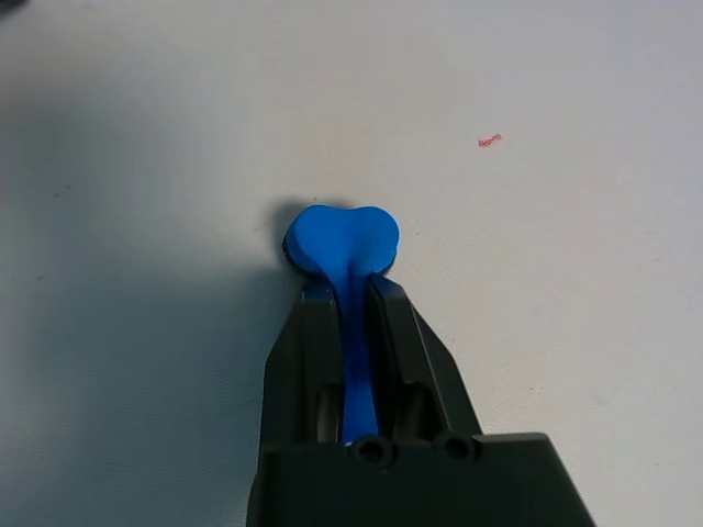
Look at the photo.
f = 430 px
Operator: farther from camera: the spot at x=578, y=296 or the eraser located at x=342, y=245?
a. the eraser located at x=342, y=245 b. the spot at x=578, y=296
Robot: b. the spot at x=578, y=296
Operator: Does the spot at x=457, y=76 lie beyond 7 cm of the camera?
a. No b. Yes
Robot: b. Yes
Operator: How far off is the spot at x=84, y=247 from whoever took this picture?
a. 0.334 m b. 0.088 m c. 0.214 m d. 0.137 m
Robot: d. 0.137 m
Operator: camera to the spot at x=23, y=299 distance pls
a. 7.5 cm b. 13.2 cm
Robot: b. 13.2 cm
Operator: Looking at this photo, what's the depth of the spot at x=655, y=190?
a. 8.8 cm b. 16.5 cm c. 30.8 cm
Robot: b. 16.5 cm
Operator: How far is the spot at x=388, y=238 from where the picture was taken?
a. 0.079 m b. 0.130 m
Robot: b. 0.130 m
